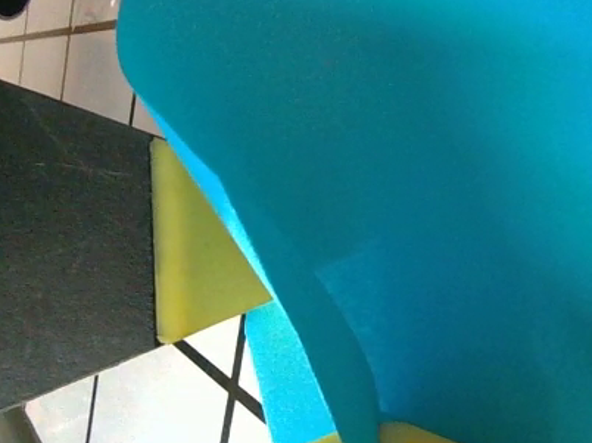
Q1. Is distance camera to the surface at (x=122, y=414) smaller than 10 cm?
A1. no

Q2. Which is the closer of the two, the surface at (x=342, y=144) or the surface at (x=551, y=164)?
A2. the surface at (x=551, y=164)

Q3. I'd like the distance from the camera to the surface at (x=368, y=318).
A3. 9.6 cm

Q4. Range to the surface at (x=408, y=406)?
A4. 9.0 cm

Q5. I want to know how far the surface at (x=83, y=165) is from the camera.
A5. 10.3 cm

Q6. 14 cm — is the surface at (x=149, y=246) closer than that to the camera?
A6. yes

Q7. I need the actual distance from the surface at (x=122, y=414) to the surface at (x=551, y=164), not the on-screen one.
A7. 18.3 cm

